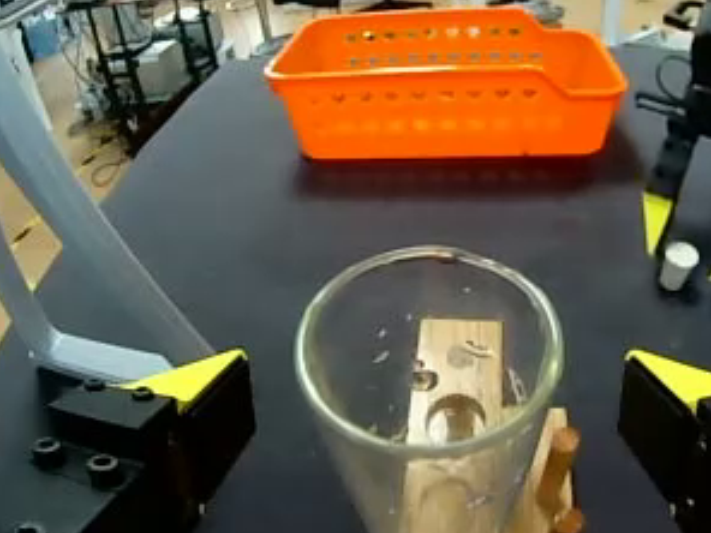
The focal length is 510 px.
**Question:** What distance separates point x=668, y=51 from the camera? No need to be exact. Don't use digits.
**Answer:** twenty-one inches

**Question:** Find the distance between point x=335, y=217 and the camera. No need to be exact. Don't use digits.
**Answer:** fifteen inches

**Question:** how much further is point x=652, y=159 than point x=80, y=205 from the cam
No need to be exact. Don't use digits.
**Answer:** seven inches

**Question:** does point x=51, y=373 exceed 6 inches in distance from the camera
**Answer:** yep

**Question:** Tell me how far into the scene point x=359, y=255 sits, measured from the camera. No need to be exact. Don't use digits.
**Answer:** fourteen inches

**Question:** What's the camera's distance to point x=51, y=298? No need to be exact. Don't use digits.
**Answer:** fourteen inches

